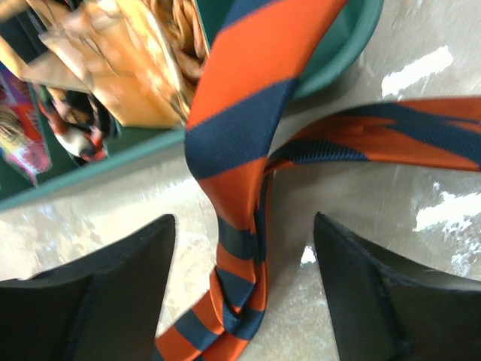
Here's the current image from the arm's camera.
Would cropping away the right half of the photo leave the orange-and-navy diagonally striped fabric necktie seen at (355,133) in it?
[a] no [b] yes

a

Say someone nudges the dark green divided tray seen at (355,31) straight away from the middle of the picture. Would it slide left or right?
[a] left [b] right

b

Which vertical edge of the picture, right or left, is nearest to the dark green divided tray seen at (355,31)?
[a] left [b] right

b

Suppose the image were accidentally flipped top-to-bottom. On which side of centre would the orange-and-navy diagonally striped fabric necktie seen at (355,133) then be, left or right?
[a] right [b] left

a

